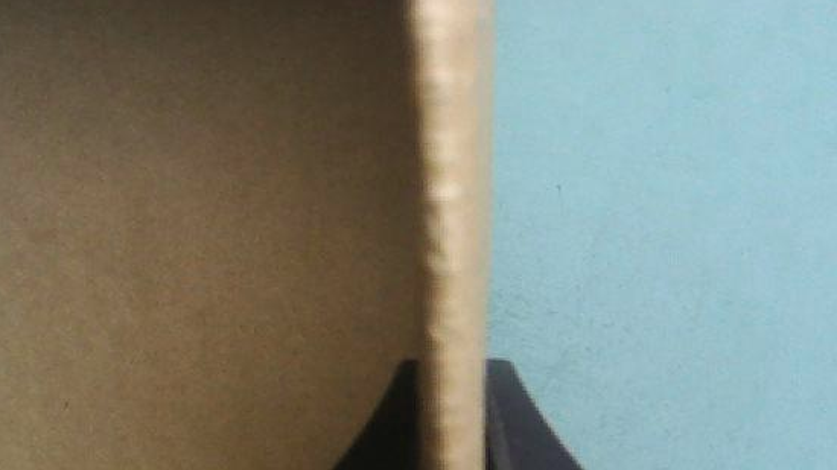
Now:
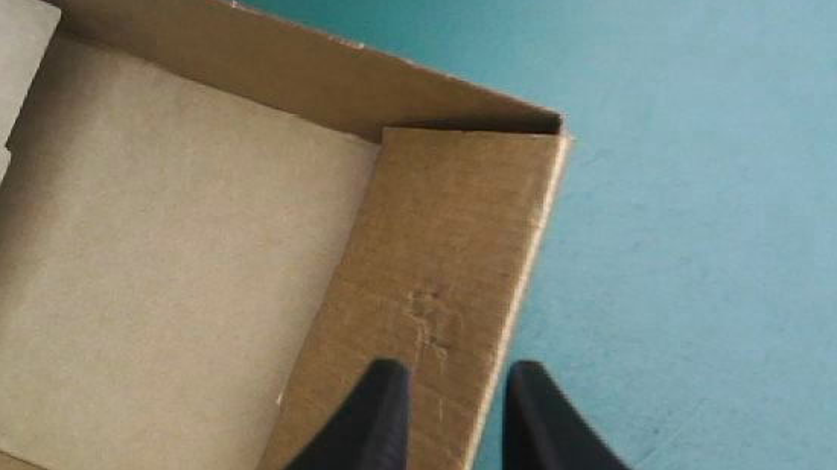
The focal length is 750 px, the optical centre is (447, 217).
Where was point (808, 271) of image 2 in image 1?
[492, 171]
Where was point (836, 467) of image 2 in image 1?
[536, 312]
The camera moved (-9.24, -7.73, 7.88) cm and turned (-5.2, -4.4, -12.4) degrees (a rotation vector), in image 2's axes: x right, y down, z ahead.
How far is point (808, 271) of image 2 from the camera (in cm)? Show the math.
Match in image 1: (492, 171)
Lens distortion: small
Corrected for the turn = (492, 171) rotated by (5.2, 4.4, 12.4) degrees = (567, 119)
Shift in x = 567 - 808 = -241 px
Pixels from centre = 567 - 447 = 120 px
Depth = (focal length * move right - pixels from centre * move ahead) / shift = (750 * (-9.24) - 120 * 7.88) / (-241) = (-6930 - 945.6) / (-241) = -7875.6 / (-241) = 32.7 cm
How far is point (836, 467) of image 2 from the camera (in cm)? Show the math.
Match in image 1: (536, 312)
Lens distortion: small
Corrected for the turn = (536, 312) rotated by (5.2, 4.4, 12.4) degrees = (578, 268)
Shift in x = 578 - 836 = -258 px
Pixels from centre = 578 - 447 = 131 px
Depth = (focal length * move right - pixels from centre * move ahead) / shift = (750 * (-9.24) - 131 * 7.88) / (-258) = (-6930 - 1032.28) / (-258) = -7962.28 / (-258) = 30.9 cm
